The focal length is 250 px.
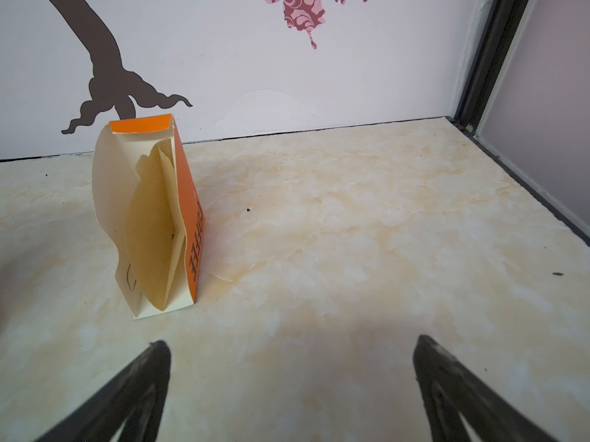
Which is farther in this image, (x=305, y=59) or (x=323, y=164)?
(x=305, y=59)

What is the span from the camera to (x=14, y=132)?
45.3 centimetres

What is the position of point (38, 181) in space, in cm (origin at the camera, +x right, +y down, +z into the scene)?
(-40.4, -5.8, 38.1)

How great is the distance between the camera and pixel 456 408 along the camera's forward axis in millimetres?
75

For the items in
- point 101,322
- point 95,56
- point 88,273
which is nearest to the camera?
point 101,322

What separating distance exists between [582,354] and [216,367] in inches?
9.52

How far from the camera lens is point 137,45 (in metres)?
0.38

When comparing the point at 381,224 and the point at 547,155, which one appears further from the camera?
the point at 547,155

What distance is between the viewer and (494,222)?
24.7 cm

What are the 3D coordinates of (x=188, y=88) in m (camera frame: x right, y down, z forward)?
(-0.186, -0.218, 0.420)

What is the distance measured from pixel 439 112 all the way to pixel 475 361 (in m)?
0.41

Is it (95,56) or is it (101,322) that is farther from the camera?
(95,56)

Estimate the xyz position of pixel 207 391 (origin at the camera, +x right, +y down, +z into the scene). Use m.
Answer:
(-0.059, 0.106, 0.170)

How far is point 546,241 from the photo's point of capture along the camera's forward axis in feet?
0.74

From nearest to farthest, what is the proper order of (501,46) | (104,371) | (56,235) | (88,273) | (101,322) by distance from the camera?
(104,371) → (101,322) → (88,273) → (56,235) → (501,46)

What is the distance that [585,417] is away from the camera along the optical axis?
147 millimetres

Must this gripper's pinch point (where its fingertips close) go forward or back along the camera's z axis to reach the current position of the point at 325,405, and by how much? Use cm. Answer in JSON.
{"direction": "forward", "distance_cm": 6.3}

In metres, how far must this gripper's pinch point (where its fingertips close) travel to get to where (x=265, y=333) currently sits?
0.10

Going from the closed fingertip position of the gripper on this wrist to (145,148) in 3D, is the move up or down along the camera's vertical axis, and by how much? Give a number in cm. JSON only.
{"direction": "up", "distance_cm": 10.3}

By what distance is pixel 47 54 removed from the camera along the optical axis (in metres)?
0.38

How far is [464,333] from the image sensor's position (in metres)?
0.18

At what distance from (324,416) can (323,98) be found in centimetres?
42.0

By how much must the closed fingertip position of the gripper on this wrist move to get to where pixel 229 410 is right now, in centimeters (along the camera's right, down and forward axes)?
(-3.9, 6.6, 6.5)

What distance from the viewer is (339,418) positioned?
0.508ft

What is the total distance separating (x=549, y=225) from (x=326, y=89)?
343 mm

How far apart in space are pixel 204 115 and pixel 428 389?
47.8 centimetres

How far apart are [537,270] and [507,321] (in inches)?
2.36
